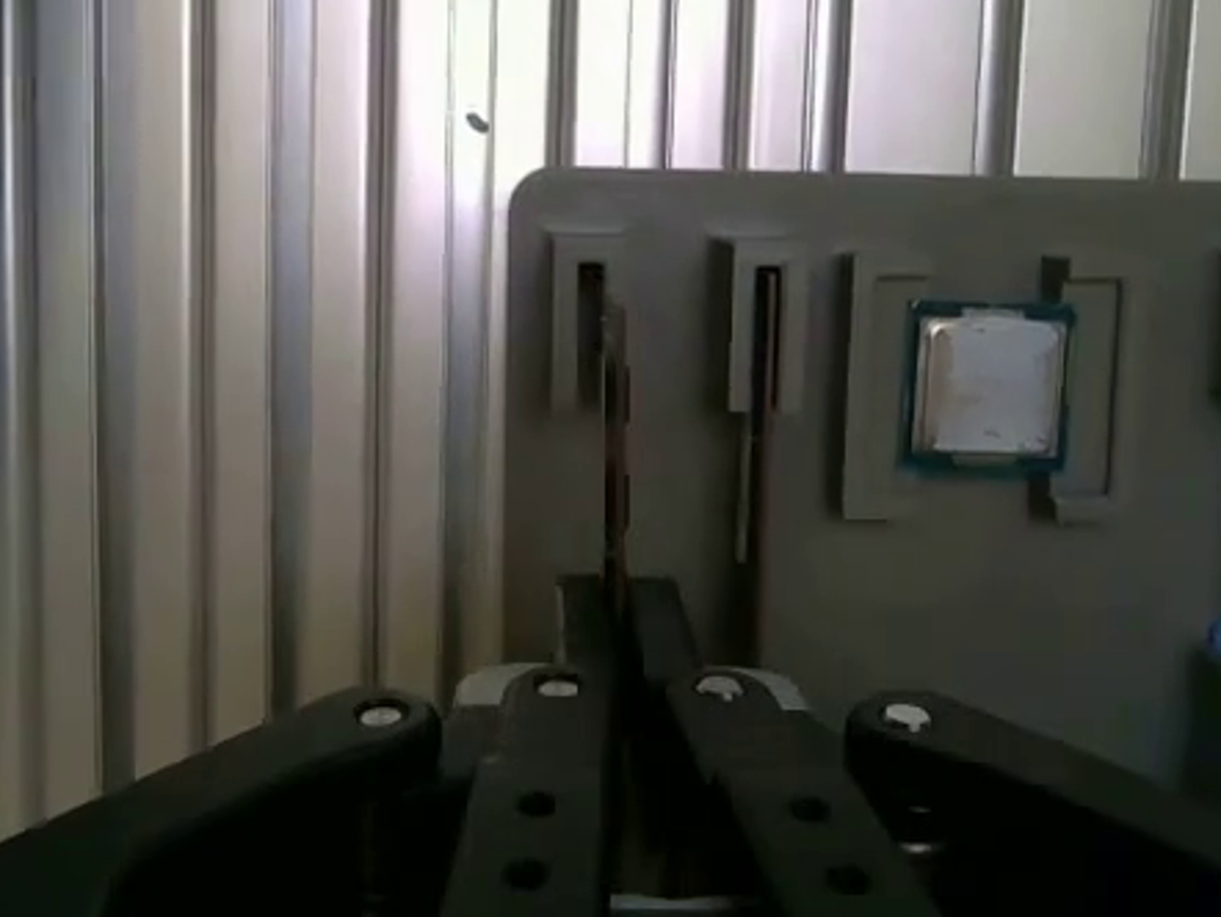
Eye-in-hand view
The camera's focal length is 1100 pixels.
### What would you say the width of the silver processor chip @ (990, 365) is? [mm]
~32 mm

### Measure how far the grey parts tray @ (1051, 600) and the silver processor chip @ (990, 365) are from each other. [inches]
~2.4 in

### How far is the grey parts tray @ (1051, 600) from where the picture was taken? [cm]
~25.0 cm

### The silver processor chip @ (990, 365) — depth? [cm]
~23.3 cm

